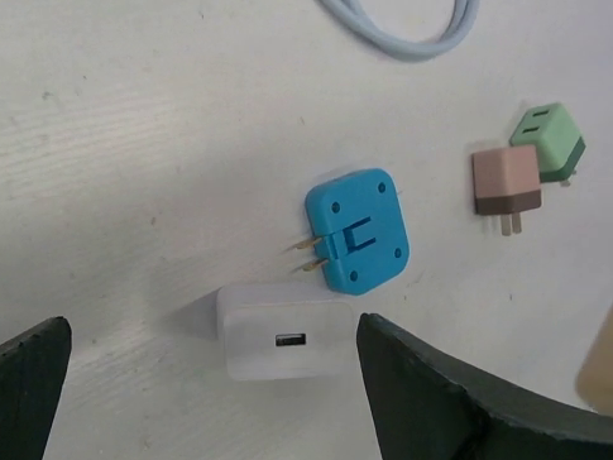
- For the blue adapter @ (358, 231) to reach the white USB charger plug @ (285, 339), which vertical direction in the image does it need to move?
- down
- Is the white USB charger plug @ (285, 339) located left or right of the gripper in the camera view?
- right
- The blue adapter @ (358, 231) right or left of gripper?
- right
